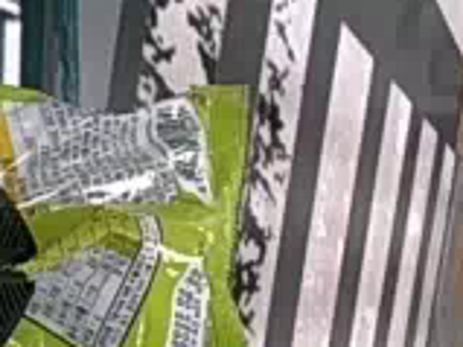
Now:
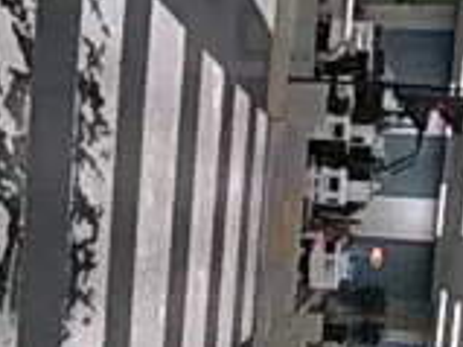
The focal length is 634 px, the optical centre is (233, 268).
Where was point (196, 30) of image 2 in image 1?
[385, 62]
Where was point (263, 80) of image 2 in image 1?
[454, 116]
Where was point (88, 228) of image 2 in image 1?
[255, 250]
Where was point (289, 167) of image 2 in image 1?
out of view
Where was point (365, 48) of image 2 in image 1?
out of view
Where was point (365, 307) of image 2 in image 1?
out of view
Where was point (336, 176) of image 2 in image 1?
out of view
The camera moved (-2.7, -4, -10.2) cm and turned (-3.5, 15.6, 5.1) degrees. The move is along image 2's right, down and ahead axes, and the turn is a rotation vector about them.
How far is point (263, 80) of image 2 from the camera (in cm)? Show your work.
Same point in image 1: (454, 116)
Lens distortion: small
With the camera's turn undone = (454, 116) rotated by (3.5, -15.6, -5.1) degrees = (260, 72)
Shift in y = 72 - 80 = -8 px, too small to triangulate
Estimated depth ~ 598.8 cm
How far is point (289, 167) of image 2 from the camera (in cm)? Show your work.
Same point in image 1: out of view, so can't triangulate
Estimated depth ~ 741.0 cm
